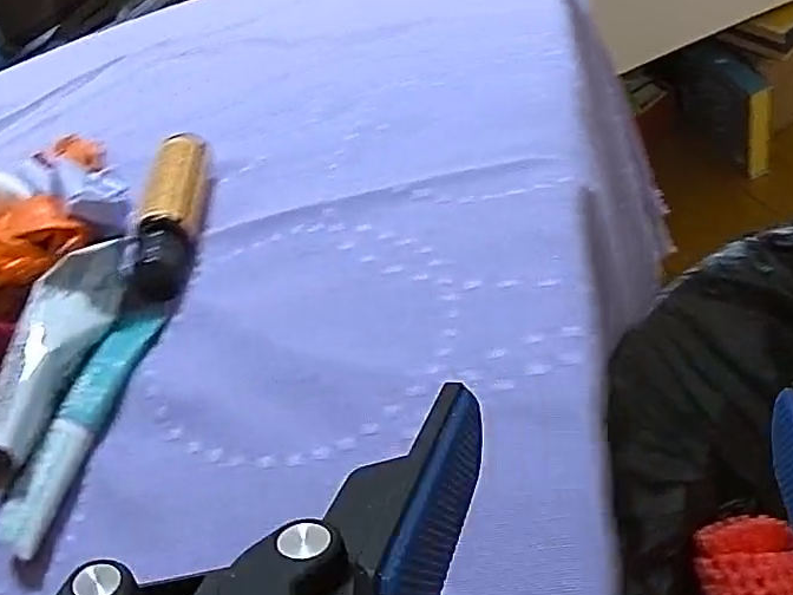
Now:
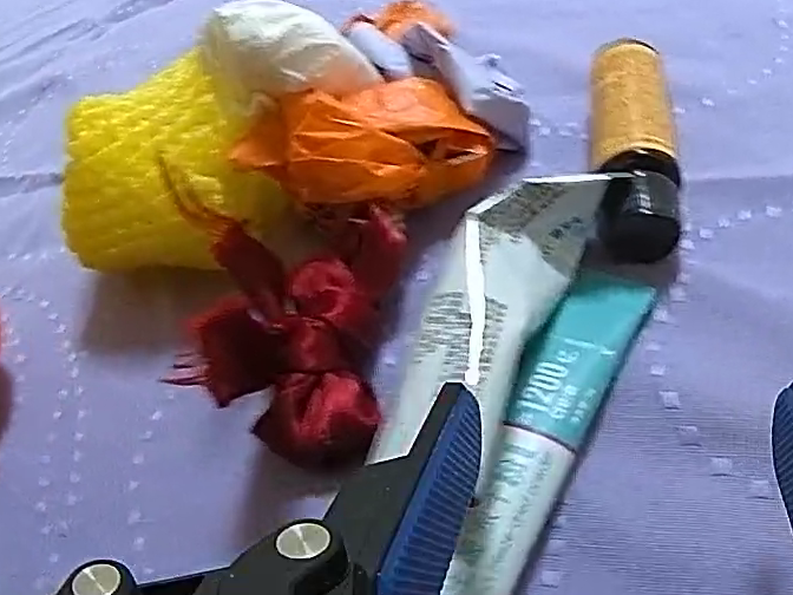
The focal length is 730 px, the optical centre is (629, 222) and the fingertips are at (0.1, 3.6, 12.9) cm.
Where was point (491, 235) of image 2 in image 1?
[47, 295]
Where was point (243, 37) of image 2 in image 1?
out of view
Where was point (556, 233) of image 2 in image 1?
[99, 287]
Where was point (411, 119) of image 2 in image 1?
[28, 226]
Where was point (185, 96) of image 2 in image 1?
out of view
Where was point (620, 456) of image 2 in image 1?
[122, 435]
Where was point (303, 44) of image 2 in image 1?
out of view
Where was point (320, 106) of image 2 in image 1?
out of view
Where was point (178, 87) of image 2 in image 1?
out of view
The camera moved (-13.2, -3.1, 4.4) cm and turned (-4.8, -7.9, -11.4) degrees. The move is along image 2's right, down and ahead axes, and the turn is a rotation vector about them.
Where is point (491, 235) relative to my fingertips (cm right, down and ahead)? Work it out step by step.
In image 1: (47, 295)
Lens distortion: too large to triangulate
Depth by eye ≈ 16.0 cm
Right of the camera = (x - centre x) · depth / focal length = (491 - 629) · 16.0 / 730 = -3.0 cm
Down from the camera = (y - centre y) · depth / focal length = (235 - 222) · 16.0 / 730 = 0.3 cm
From the fingertips = (right, down, depth) - fingertips = (-3.0, 0.3, 16.0) - (0.1, 3.6, 12.9) = (-3.1, -3.3, 3.1) cm
Between the fingers? no
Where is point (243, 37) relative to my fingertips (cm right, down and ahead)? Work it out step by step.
In image 1: out of view, so can't triangulate
Depth by eye ≈ 16.6 cm
Right of the camera ≈ -10.0 cm
Down from the camera ≈ -4.8 cm
From the fingertips = (right, down, depth) - fingertips = (-10.0, -4.8, 16.6) - (0.1, 3.6, 12.9) = (-10.1, -8.4, 3.7) cm
Between the fingers? no
